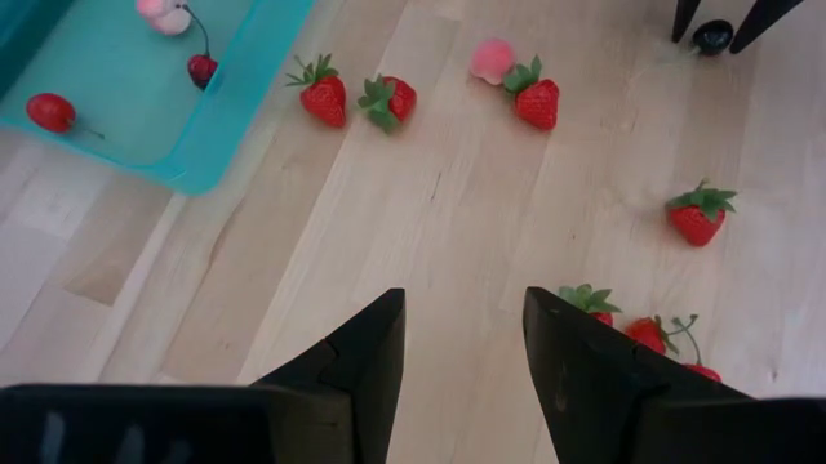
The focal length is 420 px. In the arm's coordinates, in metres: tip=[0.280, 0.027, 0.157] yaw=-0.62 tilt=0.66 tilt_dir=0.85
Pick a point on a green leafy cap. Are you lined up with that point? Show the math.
Green leafy cap: pixel (710, 199)
Spot straight below the gripper: (414, 345)
Gap right in the picture ≈ 0.194 m
Gap up in the picture ≈ 0.092 m
Picture right, in the arm's axes = (cos(yaw), sin(yaw)) = (cos(-0.62), sin(-0.62)) = (0.814, -0.581)
Picture up, in the arm's axes = (-sin(yaw), cos(yaw)) = (0.581, 0.814)
Move = gap right * picture right + gap up * picture up = 0.194 * (0.814, -0.581) + 0.092 * (0.581, 0.814) = (0.211, -0.038) m
Goal = tip + move = (0.280, 0.027) + (0.211, -0.038) = (0.491, -0.011) m
Length of the move = sqrt(0.211^2 + (-0.038)^2) = 0.214 m
Lined up (within 0.02 m)? 0.214 >= 0.02, so no
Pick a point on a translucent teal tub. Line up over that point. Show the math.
Translucent teal tub: pixel (107, 63)
Spot straight below the gripper: (414, 345)
Gap right in the picture ≈ -0.227 m
Gap up in the picture ≈ 0.201 m
Picture right, in the arm's axes = (cos(yaw), sin(yaw)) = (cos(-0.62), sin(-0.62)) = (0.814, -0.581)
Picture up, in the arm's axes = (-sin(yaw), cos(yaw)) = (0.581, 0.814)
Move = gap right * picture right + gap up * picture up = -0.227 * (0.814, -0.581) + 0.201 * (0.581, 0.814) = (-0.068, 0.296) m
Goal = tip + move = (0.280, 0.027) + (-0.068, 0.296) = (0.212, 0.323) m
Length of the move = sqrt((-0.068)^2 + 0.296^2) = 0.304 m
Lined up to begin with (within 0.02 m)? 0.304 >= 0.02, so no
